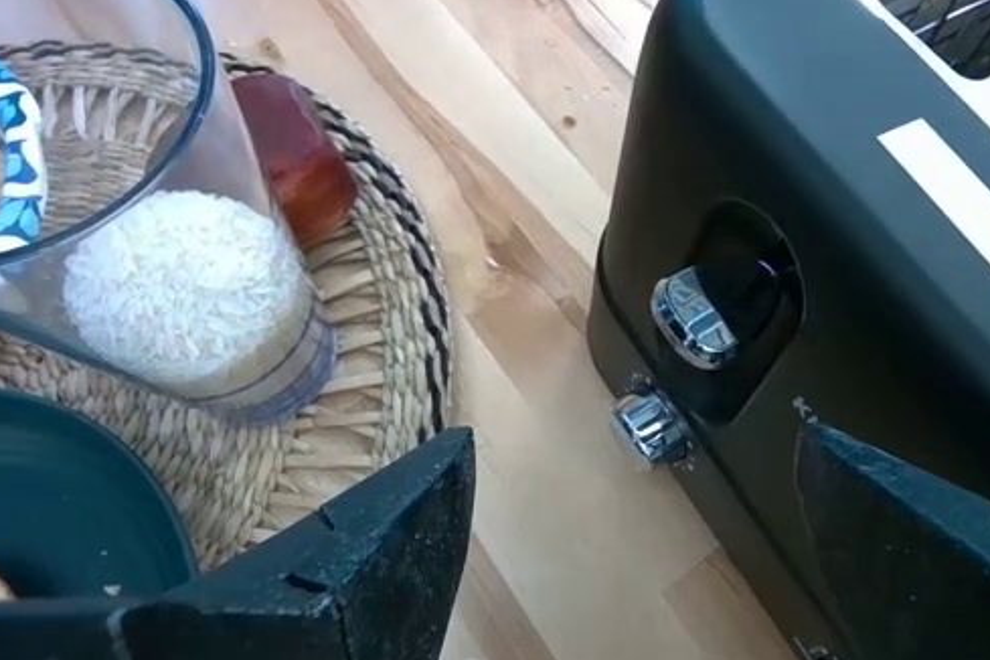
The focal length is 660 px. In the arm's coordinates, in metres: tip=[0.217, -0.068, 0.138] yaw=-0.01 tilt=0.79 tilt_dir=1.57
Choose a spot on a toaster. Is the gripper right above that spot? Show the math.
Toaster: at (914, 328)
Where the gripper would land: (619, 569)
Gap right in the picture ≈ 0.044 m
Gap up in the picture ≈ 0.020 m
Picture right, in the arm's axes = (cos(yaw), sin(yaw)) = (cos(-0.01), sin(-0.01)) = (1.000, -0.010)
Picture up, in the arm's axes = (-sin(yaw), cos(yaw)) = (0.010, 1.000)
Move = gap right * picture right + gap up * picture up = 0.044 * (1.000, -0.010) + 0.020 * (0.010, 1.000) = (0.044, 0.020) m
Target = tip + move = (0.217, -0.068) + (0.044, 0.020) = (0.261, -0.048) m
Length of the move = sqrt(0.044^2 + 0.020^2) = 0.048 m
Lined up (within 0.02 m)? 0.048 >= 0.02, so no
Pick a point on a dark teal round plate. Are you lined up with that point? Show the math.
Dark teal round plate: at (59, 511)
Where the gripper would land: (619, 569)
Gap right in the picture ≈ -0.199 m
Gap up in the picture ≈ 0.015 m
Picture right, in the arm's axes = (cos(yaw), sin(yaw)) = (cos(-0.01), sin(-0.01)) = (1.000, -0.010)
Picture up, in the arm's axes = (-sin(yaw), cos(yaw)) = (0.010, 1.000)
Move = gap right * picture right + gap up * picture up = -0.199 * (1.000, -0.010) + 0.015 * (0.010, 1.000) = (-0.199, 0.017) m
Target = tip + move = (0.217, -0.068) + (-0.199, 0.017) = (0.018, -0.051) m
Length of the move = sqrt((-0.199)^2 + 0.017^2) = 0.200 m
Lined up (within 0.02 m)? 0.200 >= 0.02, so no
